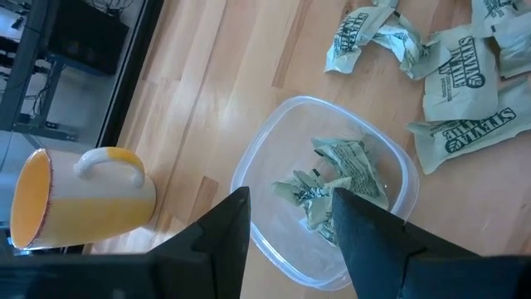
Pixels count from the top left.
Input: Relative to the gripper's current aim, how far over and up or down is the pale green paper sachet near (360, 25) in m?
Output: right 0.051m, then up 0.074m
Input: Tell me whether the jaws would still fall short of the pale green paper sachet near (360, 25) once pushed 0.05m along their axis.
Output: yes
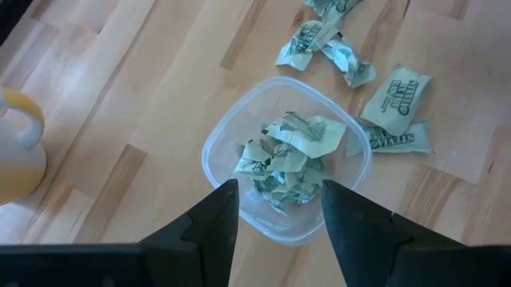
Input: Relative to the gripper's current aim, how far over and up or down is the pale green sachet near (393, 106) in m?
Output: right 0.090m, then up 0.018m
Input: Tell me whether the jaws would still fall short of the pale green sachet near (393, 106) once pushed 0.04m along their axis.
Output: yes
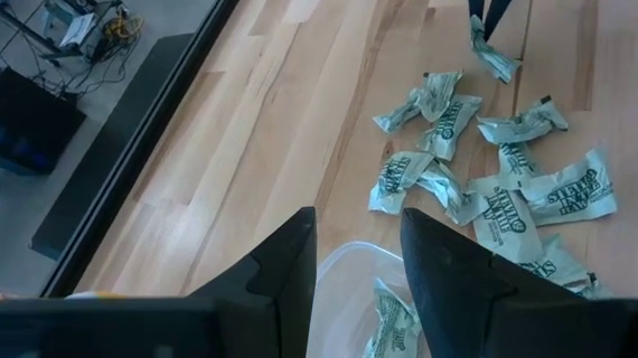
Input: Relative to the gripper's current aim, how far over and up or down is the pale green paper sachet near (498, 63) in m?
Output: right 0.115m, then up 0.032m
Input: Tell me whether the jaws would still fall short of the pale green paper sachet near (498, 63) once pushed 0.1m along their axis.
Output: yes
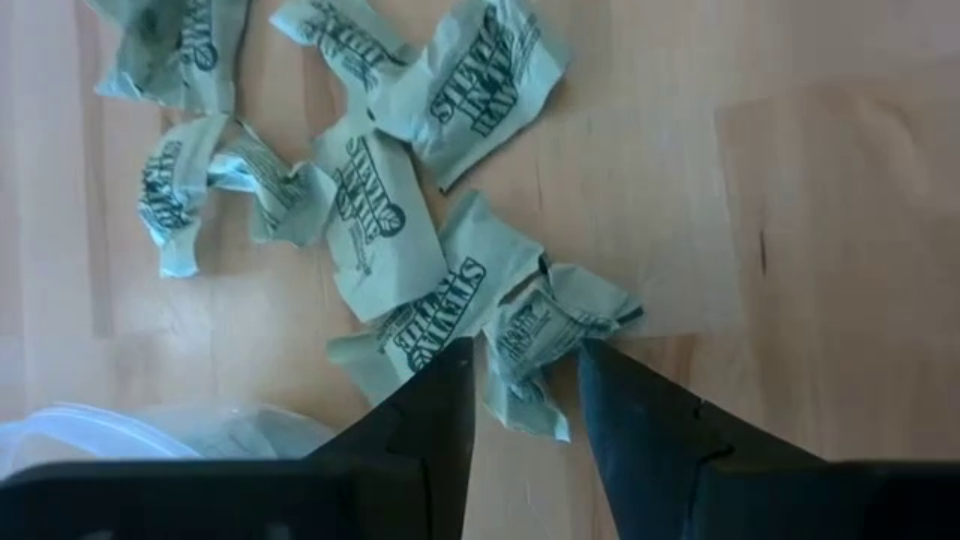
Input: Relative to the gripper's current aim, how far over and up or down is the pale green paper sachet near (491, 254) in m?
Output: left 0.009m, then up 0.020m
